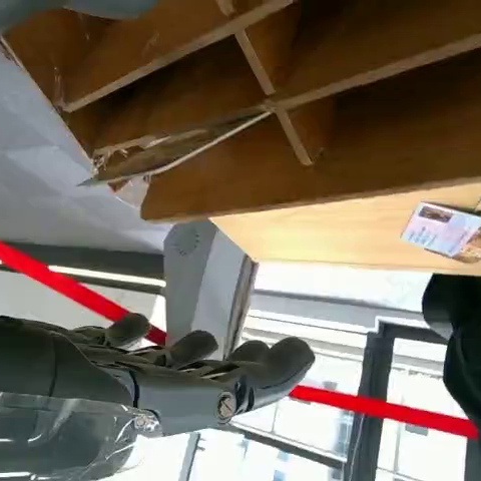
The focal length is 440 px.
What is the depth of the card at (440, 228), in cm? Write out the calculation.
Physical size ≈ 5.7 cm
Edges: (410, 219), (470, 238)
Size in pixels = √((470 − 410)² + (238 − 219)²) = 63 px
Depth = focal length × physical size / size in pixels = 440 × 5.7 / 63 = 39.8 cm
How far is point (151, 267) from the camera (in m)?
3.644
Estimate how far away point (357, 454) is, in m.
3.043
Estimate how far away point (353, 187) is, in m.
0.133
